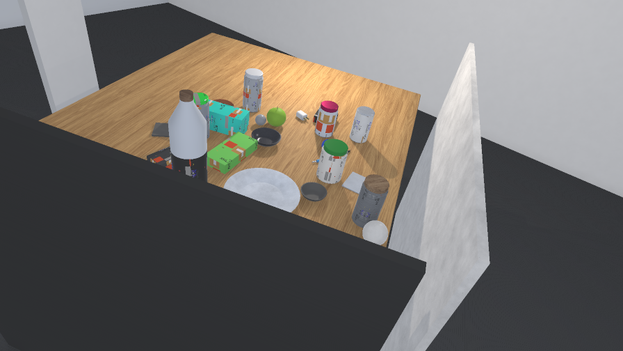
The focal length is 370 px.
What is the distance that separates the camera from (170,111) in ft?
4.381

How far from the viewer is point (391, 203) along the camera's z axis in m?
1.147

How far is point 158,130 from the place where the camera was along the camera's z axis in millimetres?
1228

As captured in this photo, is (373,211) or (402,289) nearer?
(402,289)

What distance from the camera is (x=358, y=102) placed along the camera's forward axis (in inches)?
64.54

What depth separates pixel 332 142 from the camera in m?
1.129

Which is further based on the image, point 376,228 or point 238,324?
point 376,228

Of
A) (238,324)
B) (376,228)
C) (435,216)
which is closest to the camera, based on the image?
(238,324)

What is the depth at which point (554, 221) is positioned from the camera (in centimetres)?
248.3

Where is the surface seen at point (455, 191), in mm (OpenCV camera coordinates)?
(367, 42, 951)

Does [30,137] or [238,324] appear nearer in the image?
[30,137]

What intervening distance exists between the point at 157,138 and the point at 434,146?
1095 mm

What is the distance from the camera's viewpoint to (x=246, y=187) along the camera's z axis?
108.8 centimetres

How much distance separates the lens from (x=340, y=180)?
3.887 feet

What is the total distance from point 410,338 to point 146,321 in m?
0.626

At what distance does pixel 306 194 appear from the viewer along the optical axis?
3.636ft

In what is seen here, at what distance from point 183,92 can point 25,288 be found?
0.701 m

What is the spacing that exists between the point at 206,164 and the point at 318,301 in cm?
50.8

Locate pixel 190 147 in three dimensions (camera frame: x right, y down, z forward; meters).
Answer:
(-0.288, -0.067, 0.887)

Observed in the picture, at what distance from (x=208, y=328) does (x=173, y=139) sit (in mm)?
431

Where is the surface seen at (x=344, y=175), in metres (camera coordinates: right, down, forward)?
(0.108, -0.001, 1.218)

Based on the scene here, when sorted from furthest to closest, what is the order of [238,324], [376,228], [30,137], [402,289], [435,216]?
[435,216], [376,228], [238,324], [30,137], [402,289]

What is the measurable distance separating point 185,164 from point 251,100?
538mm
